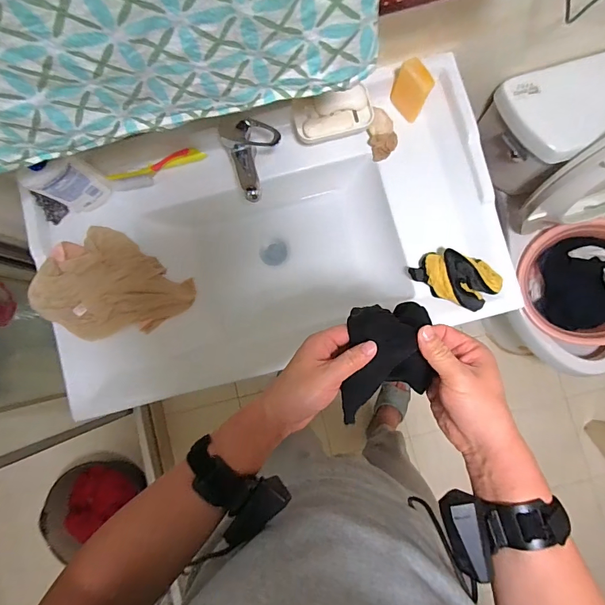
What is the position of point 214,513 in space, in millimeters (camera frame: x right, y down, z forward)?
(-87, 208, 378)

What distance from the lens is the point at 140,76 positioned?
1.147 ft

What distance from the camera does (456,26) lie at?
69.2 cm

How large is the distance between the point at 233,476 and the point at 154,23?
0.40 metres

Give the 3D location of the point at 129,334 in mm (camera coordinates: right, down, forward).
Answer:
(-316, 59, 697)

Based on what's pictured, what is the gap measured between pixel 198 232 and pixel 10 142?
1.388ft

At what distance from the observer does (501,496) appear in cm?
34.5

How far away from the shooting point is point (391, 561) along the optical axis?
334 millimetres

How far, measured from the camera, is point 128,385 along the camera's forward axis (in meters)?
0.70

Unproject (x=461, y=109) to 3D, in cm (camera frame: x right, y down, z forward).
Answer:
(27.5, -33.4, 66.2)

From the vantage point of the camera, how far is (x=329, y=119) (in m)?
0.66

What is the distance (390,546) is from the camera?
34.9 cm

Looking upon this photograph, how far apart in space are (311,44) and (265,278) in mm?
526

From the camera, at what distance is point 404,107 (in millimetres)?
700

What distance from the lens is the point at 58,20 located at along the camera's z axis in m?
0.28

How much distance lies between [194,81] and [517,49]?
0.70 m

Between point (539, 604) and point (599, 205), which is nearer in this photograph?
point (539, 604)

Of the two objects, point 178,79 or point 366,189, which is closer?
point 178,79

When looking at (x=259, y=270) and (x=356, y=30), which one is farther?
(x=259, y=270)

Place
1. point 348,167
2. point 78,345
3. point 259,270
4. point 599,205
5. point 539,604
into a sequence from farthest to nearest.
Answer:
1. point 599,205
2. point 259,270
3. point 348,167
4. point 78,345
5. point 539,604

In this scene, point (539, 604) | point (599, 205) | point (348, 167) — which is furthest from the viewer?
point (599, 205)

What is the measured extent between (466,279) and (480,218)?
0.424 ft

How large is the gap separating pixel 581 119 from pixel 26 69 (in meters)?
0.99
